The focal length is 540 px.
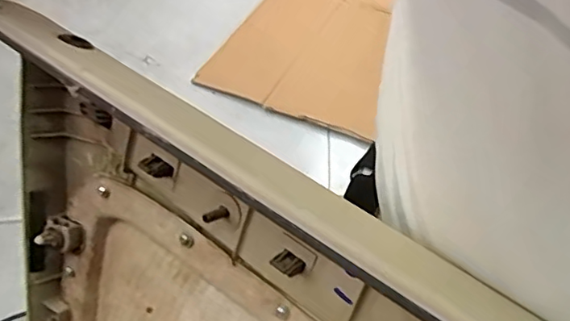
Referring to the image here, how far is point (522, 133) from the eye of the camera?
194 mm

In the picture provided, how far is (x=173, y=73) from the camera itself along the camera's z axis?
1076 millimetres

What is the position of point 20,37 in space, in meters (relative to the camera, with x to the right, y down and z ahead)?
(-0.147, -0.069, 0.355)

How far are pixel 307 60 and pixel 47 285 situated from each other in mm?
679

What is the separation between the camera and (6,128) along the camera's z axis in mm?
1058

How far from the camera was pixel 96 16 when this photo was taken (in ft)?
4.062

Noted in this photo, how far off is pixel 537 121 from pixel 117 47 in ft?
3.521

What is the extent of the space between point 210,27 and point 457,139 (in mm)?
996

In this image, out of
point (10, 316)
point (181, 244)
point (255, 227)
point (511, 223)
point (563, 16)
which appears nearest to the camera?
point (563, 16)

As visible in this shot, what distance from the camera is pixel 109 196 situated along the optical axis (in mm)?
400

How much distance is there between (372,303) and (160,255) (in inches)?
6.64

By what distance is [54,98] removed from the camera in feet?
1.387

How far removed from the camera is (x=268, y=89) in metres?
1.004

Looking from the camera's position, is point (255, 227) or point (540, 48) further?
point (255, 227)

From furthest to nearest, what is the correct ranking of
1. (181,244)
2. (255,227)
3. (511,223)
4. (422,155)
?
(181,244) > (255,227) > (422,155) > (511,223)

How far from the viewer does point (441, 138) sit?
0.794ft

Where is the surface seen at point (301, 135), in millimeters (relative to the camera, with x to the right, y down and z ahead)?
(34, -42, 940)

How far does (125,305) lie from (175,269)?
49 mm

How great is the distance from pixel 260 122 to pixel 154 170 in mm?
612

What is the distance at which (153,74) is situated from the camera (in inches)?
42.82

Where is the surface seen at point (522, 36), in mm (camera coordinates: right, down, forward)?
(81, -42, 178)

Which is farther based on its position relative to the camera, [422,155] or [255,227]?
[255,227]

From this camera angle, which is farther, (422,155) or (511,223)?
(422,155)
